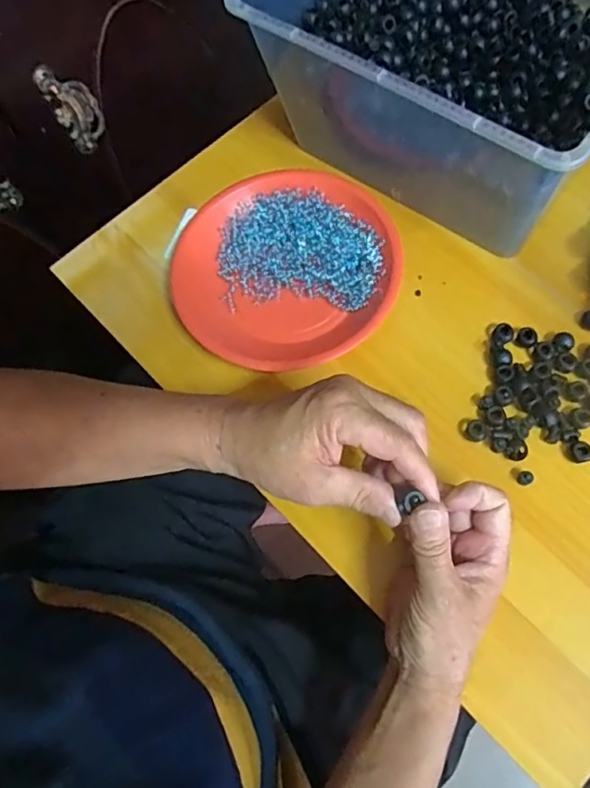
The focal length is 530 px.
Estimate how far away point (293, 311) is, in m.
0.46
